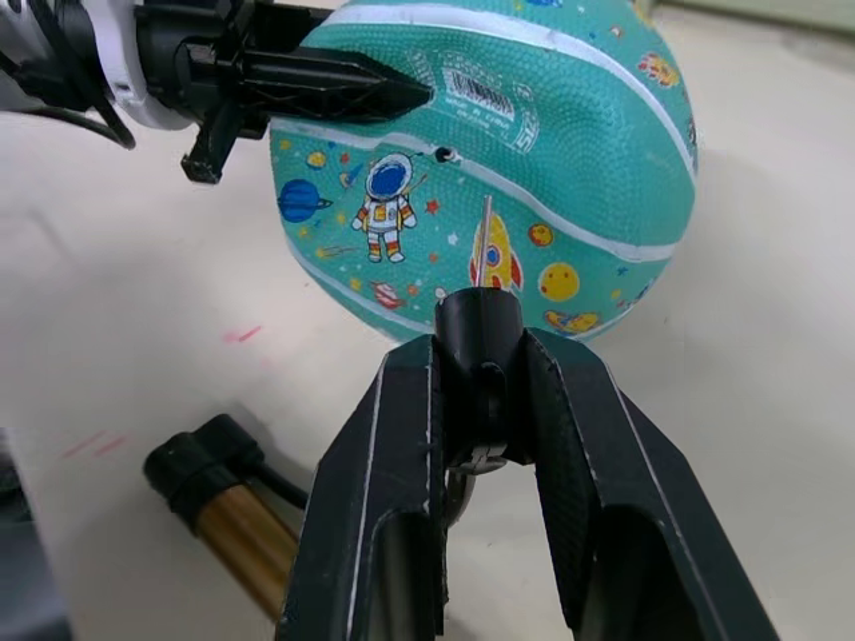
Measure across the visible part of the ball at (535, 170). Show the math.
Physical size ~ 16.6 cm
Opposite edges: (274, 170), (695, 170)
Apparent size = 695 - 274 = 421 px
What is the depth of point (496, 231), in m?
0.195
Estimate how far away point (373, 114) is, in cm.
20.0
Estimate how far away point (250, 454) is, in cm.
24.9
